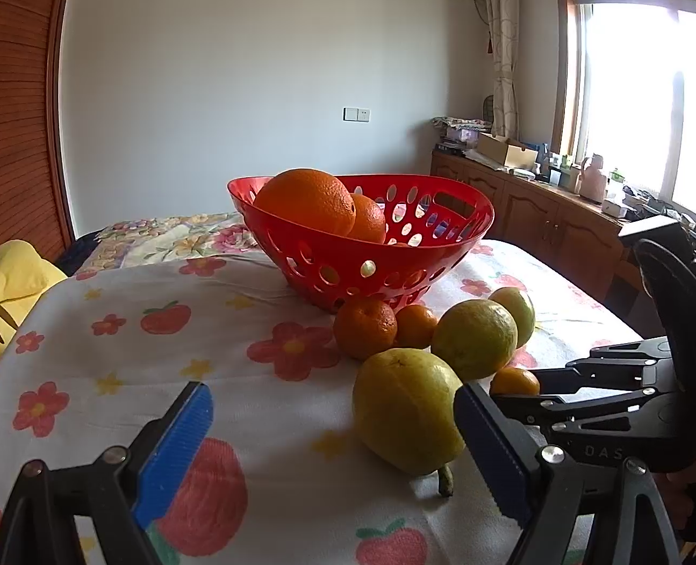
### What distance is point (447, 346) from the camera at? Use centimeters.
20.5 cm

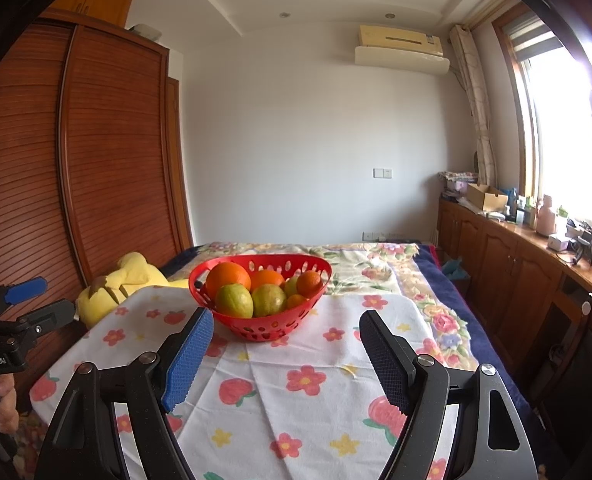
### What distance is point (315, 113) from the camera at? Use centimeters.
189.1 cm

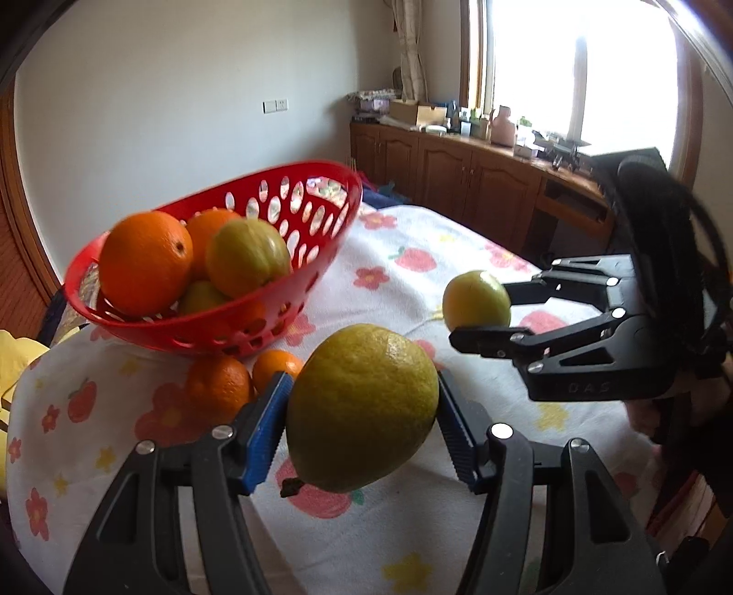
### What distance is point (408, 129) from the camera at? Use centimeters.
142.7 cm

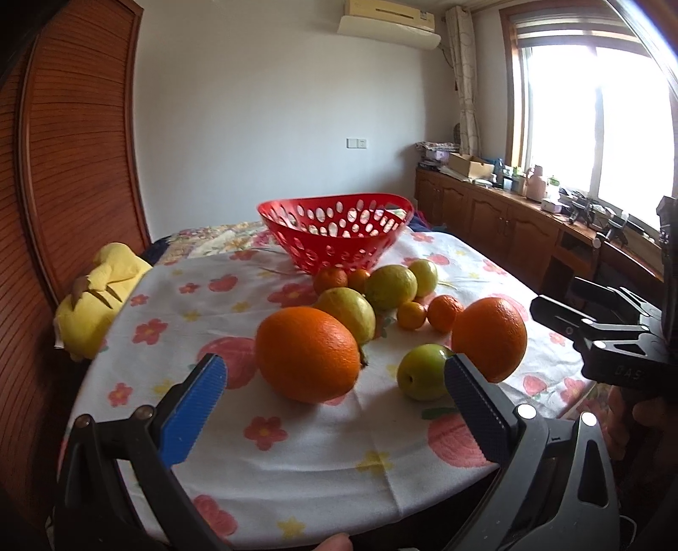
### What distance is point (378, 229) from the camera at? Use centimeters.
46.6 cm

